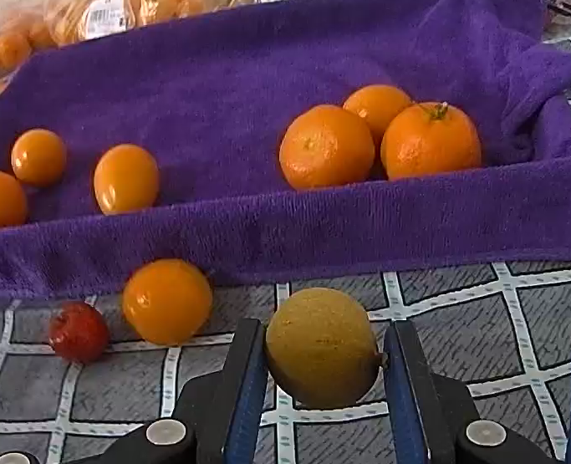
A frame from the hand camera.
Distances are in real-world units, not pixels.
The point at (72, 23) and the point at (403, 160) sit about 0.377 m from each other.
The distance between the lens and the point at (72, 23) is 0.428 m.
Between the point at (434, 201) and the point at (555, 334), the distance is 0.066 m.
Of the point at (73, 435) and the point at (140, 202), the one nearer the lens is the point at (73, 435).
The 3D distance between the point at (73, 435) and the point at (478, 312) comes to 0.153 m.
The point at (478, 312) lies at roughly 0.172 m from the camera.
